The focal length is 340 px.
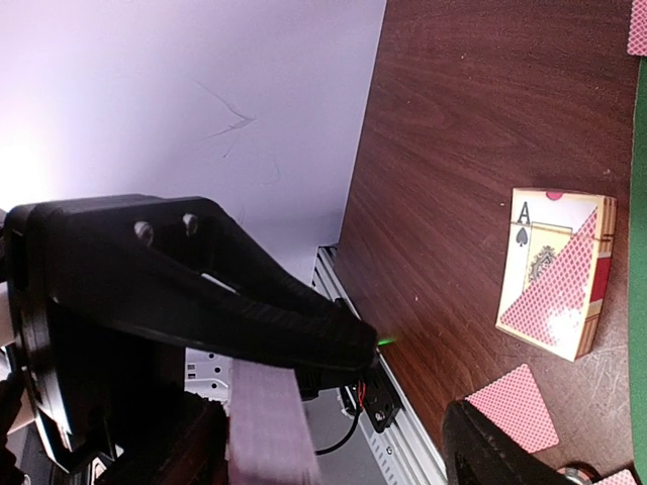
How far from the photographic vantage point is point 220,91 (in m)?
0.415

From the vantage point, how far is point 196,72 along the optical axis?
392 mm

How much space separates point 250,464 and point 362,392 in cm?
41.0

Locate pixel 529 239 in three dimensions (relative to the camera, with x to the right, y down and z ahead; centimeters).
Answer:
(11.9, 0.0, 18.0)

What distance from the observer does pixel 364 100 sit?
1.495 feet

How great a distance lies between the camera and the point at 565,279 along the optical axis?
156mm

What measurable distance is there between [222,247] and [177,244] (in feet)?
0.057

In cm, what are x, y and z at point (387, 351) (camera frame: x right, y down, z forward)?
(6.8, 12.8, 37.8)

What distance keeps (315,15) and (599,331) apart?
0.452 m

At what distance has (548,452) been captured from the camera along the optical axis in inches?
6.55

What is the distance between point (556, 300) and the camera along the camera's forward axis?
161 millimetres

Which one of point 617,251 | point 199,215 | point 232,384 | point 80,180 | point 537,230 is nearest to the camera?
point 232,384

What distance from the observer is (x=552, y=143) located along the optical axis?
0.589 ft

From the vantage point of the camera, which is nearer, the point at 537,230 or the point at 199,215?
the point at 199,215

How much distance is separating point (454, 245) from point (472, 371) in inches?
4.20

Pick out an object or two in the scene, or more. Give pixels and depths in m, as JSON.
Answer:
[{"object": "pink-backed card", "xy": [269, 429], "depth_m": 0.050}]

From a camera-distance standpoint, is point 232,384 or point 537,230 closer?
point 232,384

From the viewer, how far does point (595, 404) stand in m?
0.142
